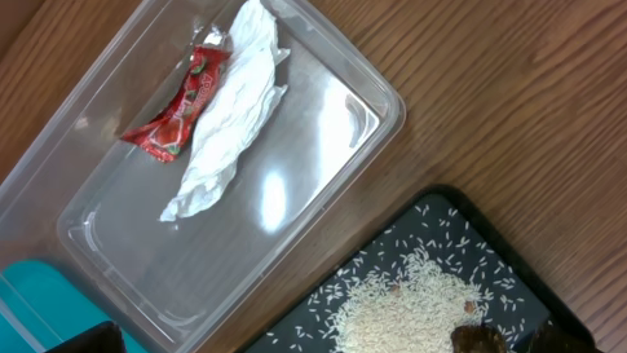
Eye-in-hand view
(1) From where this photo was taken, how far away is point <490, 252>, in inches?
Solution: Depth: 14.0 inches.
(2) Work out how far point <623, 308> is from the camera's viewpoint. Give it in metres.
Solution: I'd estimate 0.339 metres.
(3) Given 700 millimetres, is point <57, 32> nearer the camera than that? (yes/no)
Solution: yes
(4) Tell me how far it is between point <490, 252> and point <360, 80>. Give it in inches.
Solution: Around 7.4 inches, point to point.
